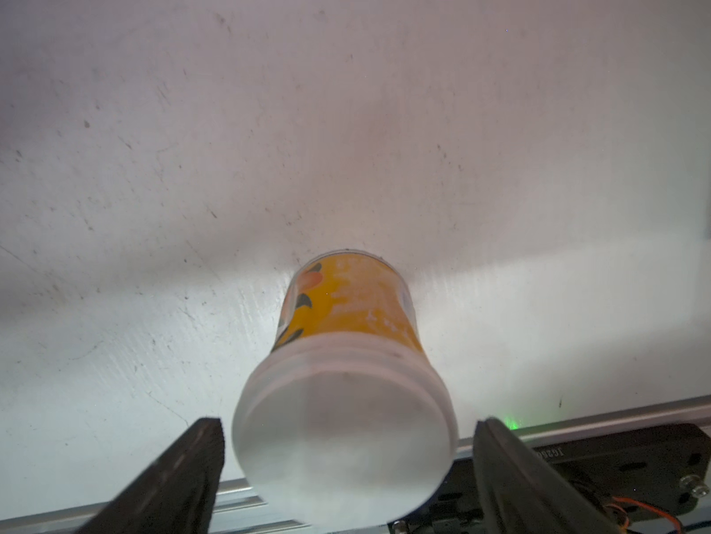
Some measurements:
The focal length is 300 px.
Give the range difference of point <213, 285> relative to point <125, 499>. I need it in millimetres. The depth gap between point <125, 499> and the farther point <213, 285> is 85 mm.
Which sits in front relative to the camera, point <373, 190> or point <587, 430>? For point <373, 190> versus point <587, 430>, closer to the camera is point <373, 190>.
How far off is point <429, 102> from whoever took this picture? I need it in millimetres. The camera sees point <429, 102> at a depth of 120 mm.
distance from camera to point <435, 102>? I need it in millimetres. The estimated depth of point <435, 102> from the camera is 120 mm.
point <405, 427> further than 30 mm from cam
Write 1 for yes and 0 for no. 1
